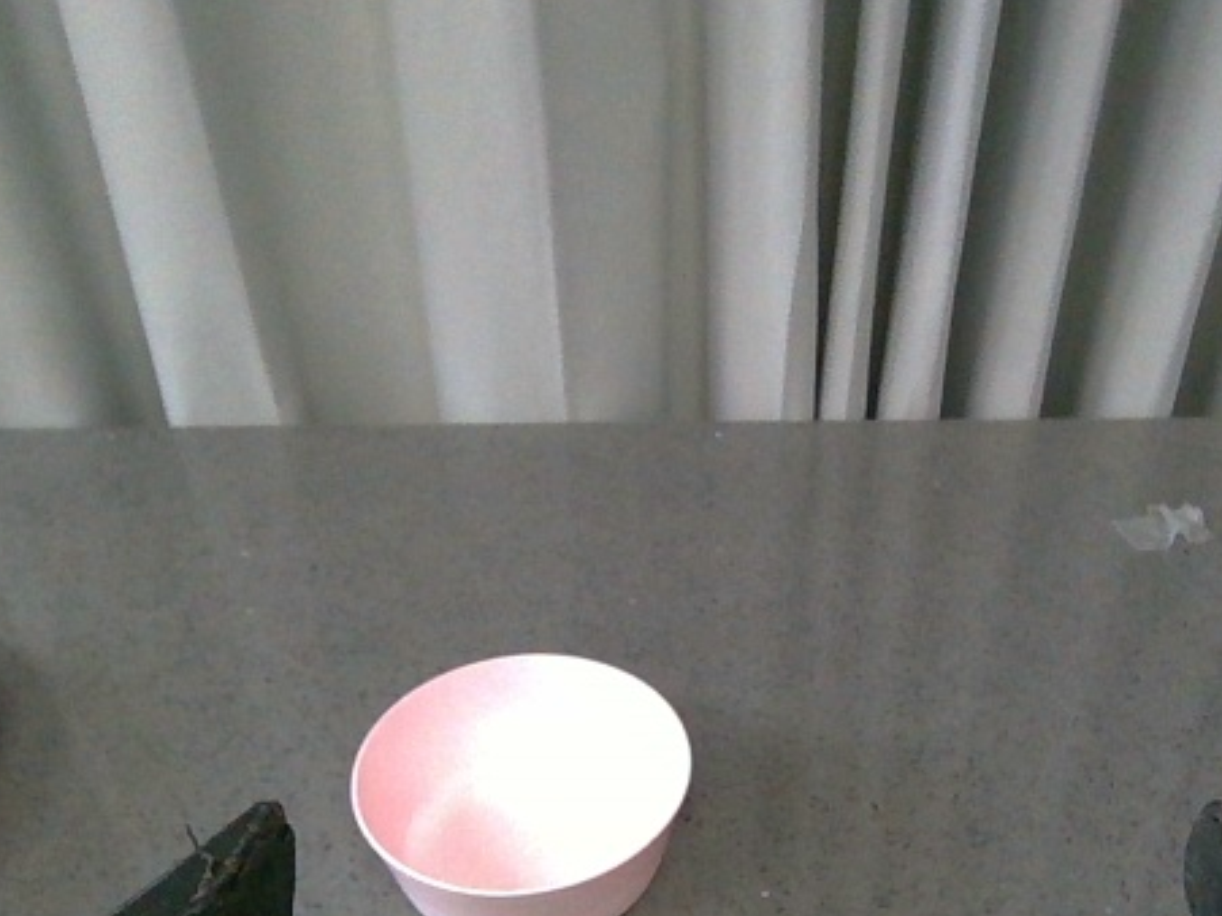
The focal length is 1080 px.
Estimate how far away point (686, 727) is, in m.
0.461
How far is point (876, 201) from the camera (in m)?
0.619
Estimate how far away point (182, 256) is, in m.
0.644
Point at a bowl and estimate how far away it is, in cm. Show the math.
Location: (521, 798)
Edge pixels: (413, 903), (639, 677)
Apparent size = √((639 − 413)² + (903 − 677)²) = 320 px
Physical size ≈ 11.6 cm
Distance = focal length × physical size ÷ apparent size = 1080 × 11.6 ÷ 320 = 39.1 cm
